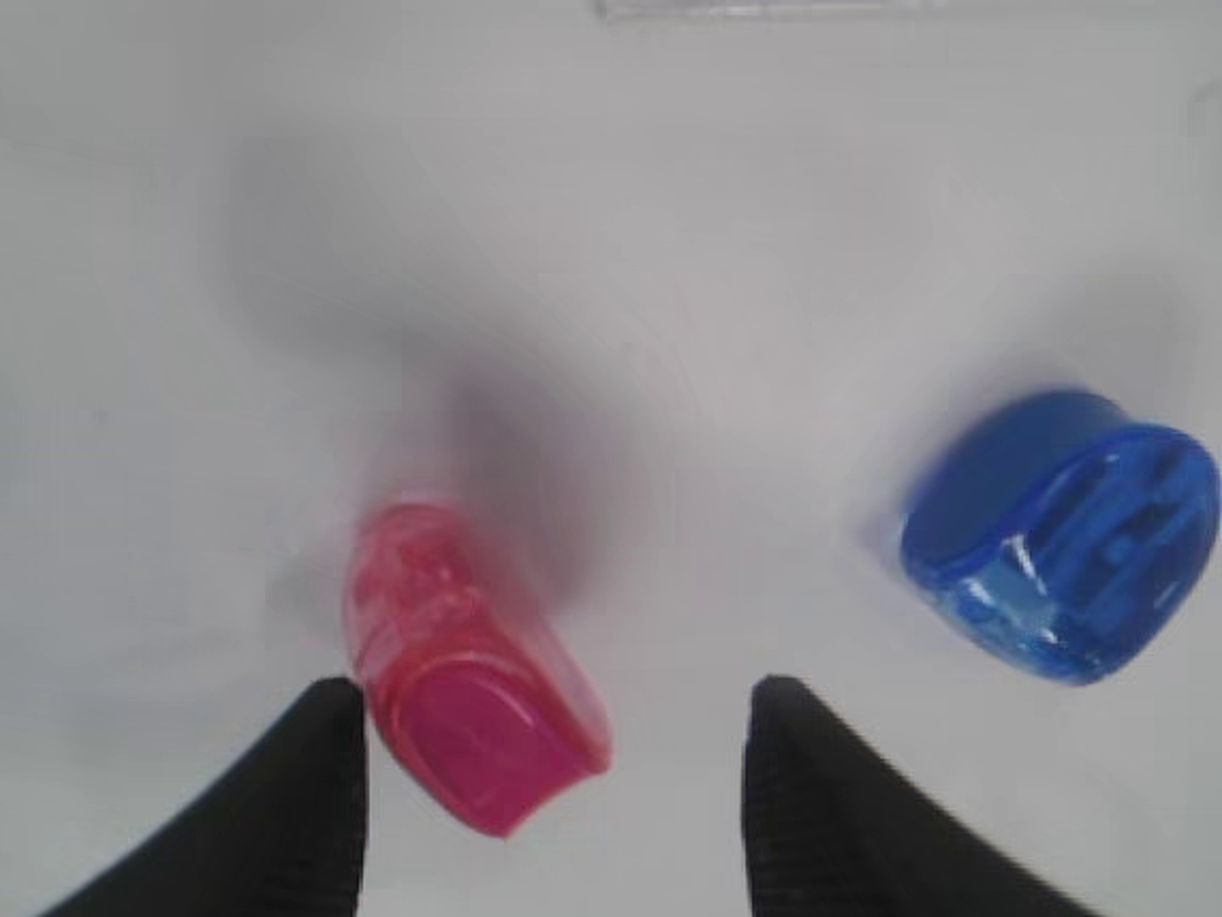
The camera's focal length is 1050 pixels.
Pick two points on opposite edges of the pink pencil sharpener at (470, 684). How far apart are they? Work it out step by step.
Real span ≈ 4.4 cm
Edges: (375, 513), (539, 808)
Span in pixels = √((539 - 375)² + (808 - 513)²) = 338 px
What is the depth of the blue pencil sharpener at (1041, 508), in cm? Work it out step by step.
Real span ≈ 3.9 cm
Edges: (954, 443), (1176, 609)
Span in pixels = √((1176 - 954)² + (609 - 443)²) = 277 px
Distance = focal length · real span / span in pixels = 1050 · 3.9 / 277 = 14.8 cm
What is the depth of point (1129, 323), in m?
0.15
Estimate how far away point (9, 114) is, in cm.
11.5
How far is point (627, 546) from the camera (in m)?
0.15
